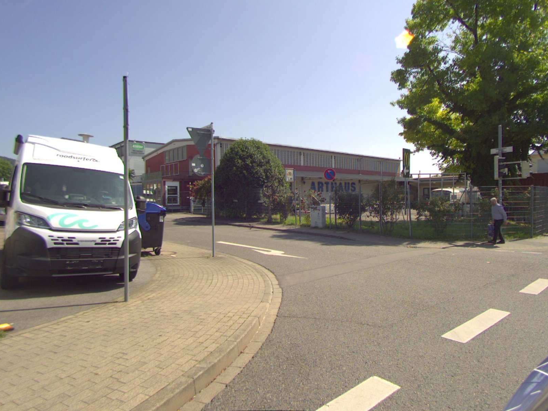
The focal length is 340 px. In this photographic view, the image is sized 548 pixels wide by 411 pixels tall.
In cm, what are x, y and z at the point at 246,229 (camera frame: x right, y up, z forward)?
(-145, -122, 1794)

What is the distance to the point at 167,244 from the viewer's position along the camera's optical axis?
41.2 feet

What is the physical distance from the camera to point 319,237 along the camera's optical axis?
14.5 meters

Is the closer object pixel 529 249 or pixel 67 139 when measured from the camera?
pixel 67 139

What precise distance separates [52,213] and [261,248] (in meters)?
6.93

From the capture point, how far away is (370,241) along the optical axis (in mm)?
13439

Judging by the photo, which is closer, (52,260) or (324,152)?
(52,260)

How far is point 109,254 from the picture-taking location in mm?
5522

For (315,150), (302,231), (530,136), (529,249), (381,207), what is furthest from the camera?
(315,150)

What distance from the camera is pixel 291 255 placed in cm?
985

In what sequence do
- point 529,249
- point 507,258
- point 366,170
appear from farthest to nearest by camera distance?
point 366,170 → point 529,249 → point 507,258

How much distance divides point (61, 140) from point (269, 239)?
27.3ft

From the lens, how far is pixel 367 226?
18.7 m

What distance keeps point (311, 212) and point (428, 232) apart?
5.78 meters

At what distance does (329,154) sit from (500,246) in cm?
3811

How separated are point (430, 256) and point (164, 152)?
141 feet

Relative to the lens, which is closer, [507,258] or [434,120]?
[507,258]

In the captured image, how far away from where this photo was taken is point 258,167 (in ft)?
72.9

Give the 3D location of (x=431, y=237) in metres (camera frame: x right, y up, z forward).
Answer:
(6.31, -1.24, 13.70)

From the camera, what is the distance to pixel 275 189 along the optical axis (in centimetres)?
1973

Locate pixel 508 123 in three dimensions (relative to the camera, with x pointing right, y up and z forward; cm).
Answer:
(1142, 386, 1662)

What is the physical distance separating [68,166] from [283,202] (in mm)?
14379

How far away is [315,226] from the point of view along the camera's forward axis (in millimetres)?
17460
